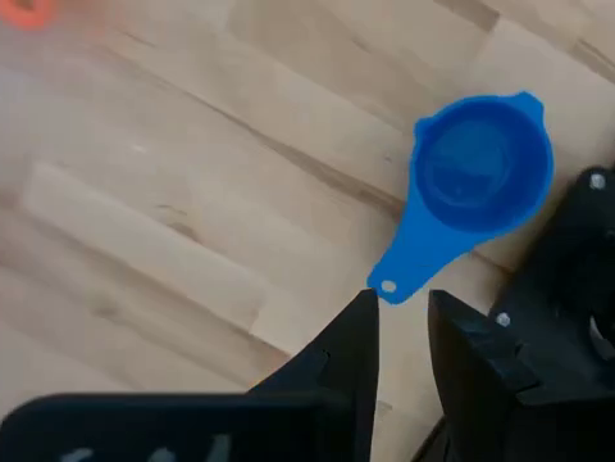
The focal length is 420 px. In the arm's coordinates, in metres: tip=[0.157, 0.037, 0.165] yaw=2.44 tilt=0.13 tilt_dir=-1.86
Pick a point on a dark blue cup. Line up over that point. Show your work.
Dark blue cup: pixel (482, 163)
Spot straight below the gripper: (396, 198)
Gap right in the picture ≈ 0.055 m
Gap up in the picture ≈ 0.024 m
Picture right, in the arm's axes = (cos(yaw), sin(yaw)) = (cos(2.44), sin(2.44)) = (-0.764, 0.645)
Picture up, in the arm's axes = (-sin(yaw), cos(yaw)) = (-0.645, -0.764)
Move = gap right × picture right + gap up × picture up = 0.055 × (-0.764, 0.645) + 0.024 × (-0.645, -0.764) = (-0.058, 0.017) m
Goal = tip + move = (0.157, 0.037) + (-0.058, 0.017) = (0.099, 0.054) m
Length of the move = √((-0.058)² + 0.017²) = 0.060 m
Lined up to begin with (within 0.02 m)? 0.060 ≥ 0.02, so no
